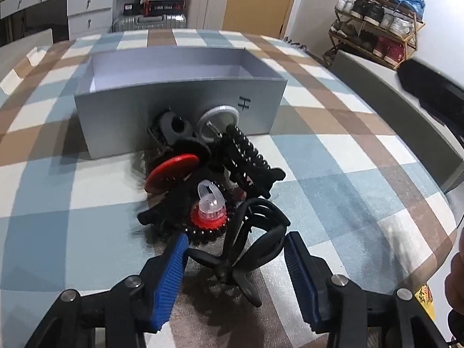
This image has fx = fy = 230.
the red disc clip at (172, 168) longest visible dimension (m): 0.041
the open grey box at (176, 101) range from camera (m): 0.169
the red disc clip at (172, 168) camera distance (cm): 14.2
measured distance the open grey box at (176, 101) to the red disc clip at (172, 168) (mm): 62
